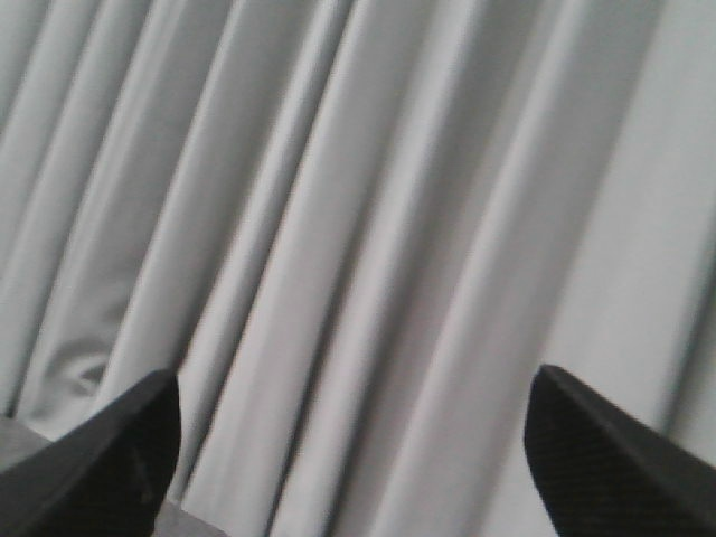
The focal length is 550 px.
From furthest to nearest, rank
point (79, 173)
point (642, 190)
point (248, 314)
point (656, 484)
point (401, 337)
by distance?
point (79, 173) > point (248, 314) > point (401, 337) > point (642, 190) > point (656, 484)

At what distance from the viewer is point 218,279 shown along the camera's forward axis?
72.4cm

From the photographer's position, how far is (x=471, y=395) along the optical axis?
589mm

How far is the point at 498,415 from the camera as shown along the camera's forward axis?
58.9 centimetres

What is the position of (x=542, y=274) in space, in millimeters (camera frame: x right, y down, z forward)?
(192, 19, 587)

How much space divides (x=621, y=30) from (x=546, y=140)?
5.35 inches

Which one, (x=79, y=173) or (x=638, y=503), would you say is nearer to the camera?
(x=638, y=503)

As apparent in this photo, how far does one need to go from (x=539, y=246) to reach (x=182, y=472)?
512mm

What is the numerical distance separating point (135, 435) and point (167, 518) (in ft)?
2.184

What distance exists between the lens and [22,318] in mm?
787

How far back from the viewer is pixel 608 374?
0.549 m

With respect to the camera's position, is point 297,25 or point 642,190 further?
point 297,25

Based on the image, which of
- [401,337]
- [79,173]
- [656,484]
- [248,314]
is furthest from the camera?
[79,173]

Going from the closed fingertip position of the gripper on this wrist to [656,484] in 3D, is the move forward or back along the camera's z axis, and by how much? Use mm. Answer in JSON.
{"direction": "back", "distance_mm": 44}

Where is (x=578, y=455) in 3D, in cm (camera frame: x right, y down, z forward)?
(3.8, 3.5, 9.6)

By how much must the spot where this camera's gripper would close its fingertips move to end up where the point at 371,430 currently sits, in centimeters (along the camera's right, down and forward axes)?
(1.1, 17.1, 52.7)

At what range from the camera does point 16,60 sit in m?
0.823

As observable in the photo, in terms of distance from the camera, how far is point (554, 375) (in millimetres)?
108

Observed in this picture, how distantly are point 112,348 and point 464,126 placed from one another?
564 mm

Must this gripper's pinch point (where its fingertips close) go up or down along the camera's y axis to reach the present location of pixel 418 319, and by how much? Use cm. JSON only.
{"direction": "down", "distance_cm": 4.0}

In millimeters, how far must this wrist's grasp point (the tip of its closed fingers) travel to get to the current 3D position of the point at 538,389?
36

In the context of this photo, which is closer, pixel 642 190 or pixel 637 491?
pixel 637 491

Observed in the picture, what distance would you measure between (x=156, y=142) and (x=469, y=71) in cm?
42.1

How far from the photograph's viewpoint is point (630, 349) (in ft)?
1.773

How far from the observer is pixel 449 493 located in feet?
1.943

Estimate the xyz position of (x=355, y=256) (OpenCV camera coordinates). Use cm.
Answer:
(-0.9, 0.0, 67.2)

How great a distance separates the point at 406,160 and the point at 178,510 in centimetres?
51.1
